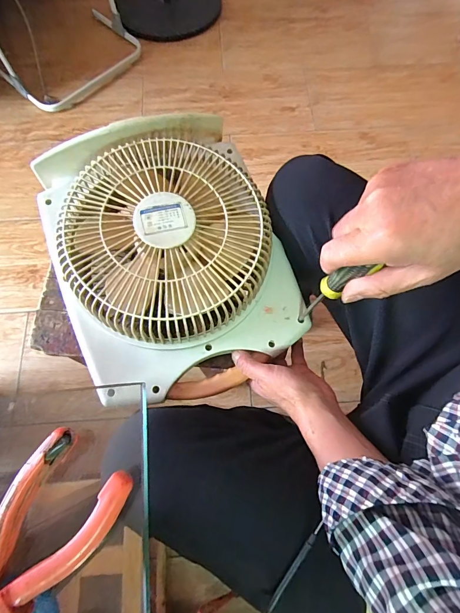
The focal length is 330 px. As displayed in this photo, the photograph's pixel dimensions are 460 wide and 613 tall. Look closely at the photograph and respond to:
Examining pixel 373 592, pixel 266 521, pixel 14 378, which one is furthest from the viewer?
pixel 14 378

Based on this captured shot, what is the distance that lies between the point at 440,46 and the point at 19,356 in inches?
66.48

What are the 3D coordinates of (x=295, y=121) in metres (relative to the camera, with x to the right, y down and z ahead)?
(0.214, -0.603, 1.082)

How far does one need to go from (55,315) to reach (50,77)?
1.115 metres

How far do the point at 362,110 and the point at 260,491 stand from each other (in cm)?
119.5

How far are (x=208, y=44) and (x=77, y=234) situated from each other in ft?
3.860

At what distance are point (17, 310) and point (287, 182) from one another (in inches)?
31.35

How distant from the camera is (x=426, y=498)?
0.251m

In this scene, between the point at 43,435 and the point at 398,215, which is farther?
the point at 43,435

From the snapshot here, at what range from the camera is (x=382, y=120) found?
3.495ft

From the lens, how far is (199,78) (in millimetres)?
1138

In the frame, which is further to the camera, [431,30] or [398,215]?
[431,30]

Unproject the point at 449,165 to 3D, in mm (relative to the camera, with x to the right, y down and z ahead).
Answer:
(149, -95, 225)

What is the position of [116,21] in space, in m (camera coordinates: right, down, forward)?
(-0.393, -0.988, 1.150)

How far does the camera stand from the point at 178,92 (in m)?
1.127

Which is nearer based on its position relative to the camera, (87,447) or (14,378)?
(87,447)

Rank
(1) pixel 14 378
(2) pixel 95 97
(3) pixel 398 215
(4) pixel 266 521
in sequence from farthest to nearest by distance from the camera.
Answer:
(2) pixel 95 97, (1) pixel 14 378, (4) pixel 266 521, (3) pixel 398 215

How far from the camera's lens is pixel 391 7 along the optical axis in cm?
124.0

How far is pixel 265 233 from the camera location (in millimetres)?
413

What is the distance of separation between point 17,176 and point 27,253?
10.65 inches

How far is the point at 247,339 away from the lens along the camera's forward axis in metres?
0.446

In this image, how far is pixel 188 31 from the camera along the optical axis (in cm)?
120.7

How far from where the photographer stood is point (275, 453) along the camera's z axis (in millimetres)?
350
